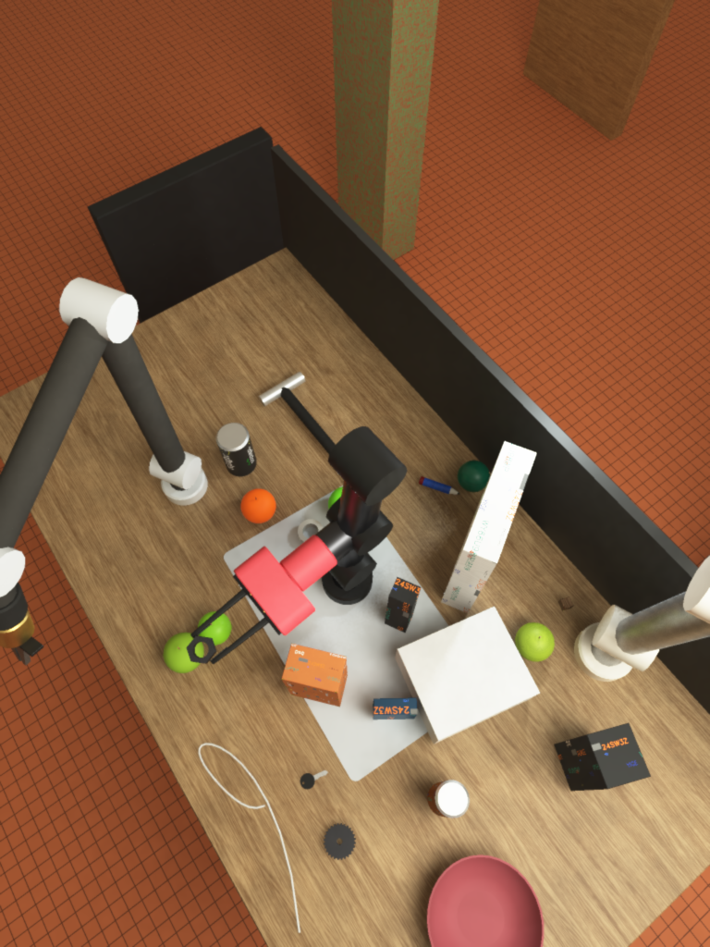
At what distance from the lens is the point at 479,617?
1.193m

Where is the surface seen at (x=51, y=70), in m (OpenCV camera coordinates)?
(-1.561, -2.069, 3.409)

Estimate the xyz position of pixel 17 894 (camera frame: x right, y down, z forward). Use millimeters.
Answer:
(-924, 1152, 1815)

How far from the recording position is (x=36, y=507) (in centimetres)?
138.3

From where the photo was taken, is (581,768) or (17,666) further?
(17,666)

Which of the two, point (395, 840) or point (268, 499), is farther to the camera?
point (268, 499)

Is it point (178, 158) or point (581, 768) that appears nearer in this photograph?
point (581, 768)

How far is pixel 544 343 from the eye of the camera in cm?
263.3

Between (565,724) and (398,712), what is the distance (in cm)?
31.3

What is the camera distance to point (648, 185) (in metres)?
3.025

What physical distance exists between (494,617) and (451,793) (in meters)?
0.307

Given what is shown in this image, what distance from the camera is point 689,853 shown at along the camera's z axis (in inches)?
43.37

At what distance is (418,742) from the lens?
117.9 centimetres

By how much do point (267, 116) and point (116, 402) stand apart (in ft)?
7.767

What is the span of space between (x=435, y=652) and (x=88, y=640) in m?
1.396

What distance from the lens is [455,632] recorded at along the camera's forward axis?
1182 millimetres

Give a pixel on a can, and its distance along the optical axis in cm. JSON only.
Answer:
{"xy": [448, 799], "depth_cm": 101.8}

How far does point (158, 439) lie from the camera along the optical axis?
1.177m
